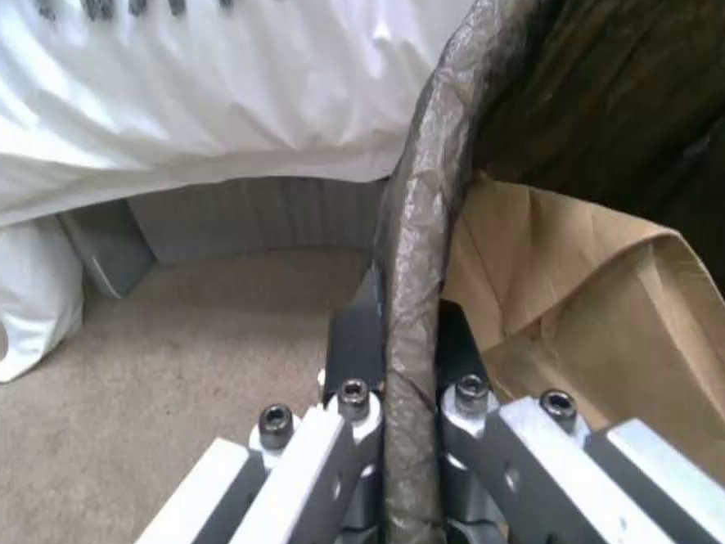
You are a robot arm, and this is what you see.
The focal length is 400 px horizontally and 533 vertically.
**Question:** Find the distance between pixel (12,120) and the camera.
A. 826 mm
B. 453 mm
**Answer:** B. 453 mm

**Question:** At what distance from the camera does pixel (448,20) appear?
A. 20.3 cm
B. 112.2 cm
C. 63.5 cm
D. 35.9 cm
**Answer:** D. 35.9 cm

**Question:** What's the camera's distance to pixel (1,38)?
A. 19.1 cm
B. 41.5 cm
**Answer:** B. 41.5 cm

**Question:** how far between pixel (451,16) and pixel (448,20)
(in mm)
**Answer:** 3 mm

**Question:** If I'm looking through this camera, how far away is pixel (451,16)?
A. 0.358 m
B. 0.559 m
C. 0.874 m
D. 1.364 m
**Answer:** A. 0.358 m

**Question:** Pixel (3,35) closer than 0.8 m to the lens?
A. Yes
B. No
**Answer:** A. Yes

